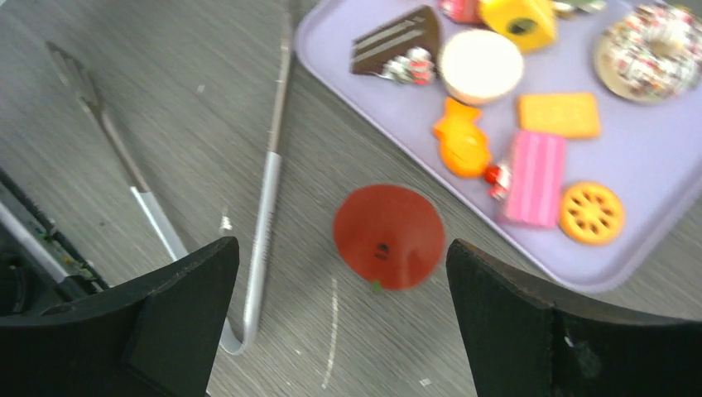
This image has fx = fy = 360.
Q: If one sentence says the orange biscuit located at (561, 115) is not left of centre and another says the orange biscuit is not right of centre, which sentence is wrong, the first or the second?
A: The second
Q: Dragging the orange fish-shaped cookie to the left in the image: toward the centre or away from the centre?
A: Toward the centre
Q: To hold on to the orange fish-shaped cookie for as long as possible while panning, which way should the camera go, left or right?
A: Right
